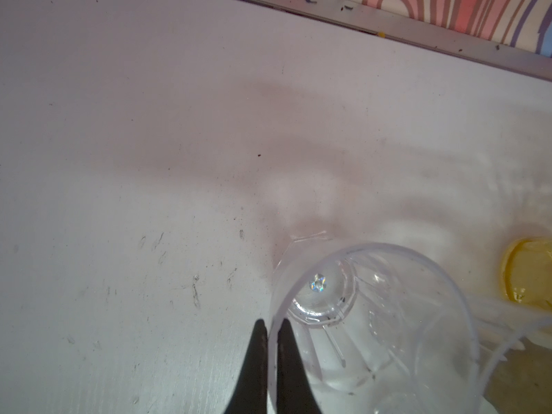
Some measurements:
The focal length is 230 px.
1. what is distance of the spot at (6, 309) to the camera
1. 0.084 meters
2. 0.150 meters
2. 0.150 meters
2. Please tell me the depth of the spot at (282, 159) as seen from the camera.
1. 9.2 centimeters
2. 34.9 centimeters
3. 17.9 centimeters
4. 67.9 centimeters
3. 17.9 centimeters
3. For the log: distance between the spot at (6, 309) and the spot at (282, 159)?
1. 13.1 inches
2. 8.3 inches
2. 8.3 inches
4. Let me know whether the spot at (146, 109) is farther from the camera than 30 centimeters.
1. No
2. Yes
1. No
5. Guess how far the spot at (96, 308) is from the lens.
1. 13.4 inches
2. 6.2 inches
2. 6.2 inches
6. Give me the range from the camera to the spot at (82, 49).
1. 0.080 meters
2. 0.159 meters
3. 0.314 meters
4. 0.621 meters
2. 0.159 meters
